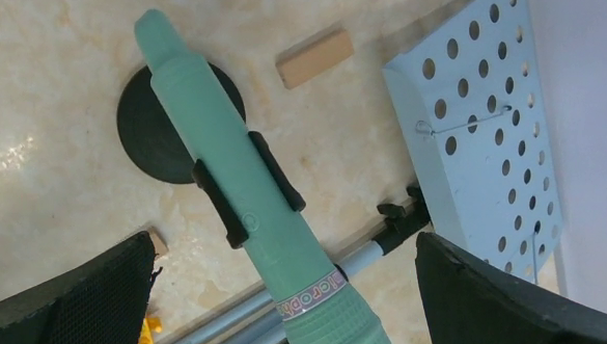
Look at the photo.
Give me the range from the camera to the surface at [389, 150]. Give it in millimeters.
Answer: 507
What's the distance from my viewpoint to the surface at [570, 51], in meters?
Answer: 0.535
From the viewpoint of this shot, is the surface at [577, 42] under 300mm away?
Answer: No
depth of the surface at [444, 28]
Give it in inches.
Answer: 17.4
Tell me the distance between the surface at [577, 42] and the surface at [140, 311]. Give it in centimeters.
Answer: 56.4
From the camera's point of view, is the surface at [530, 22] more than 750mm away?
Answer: No
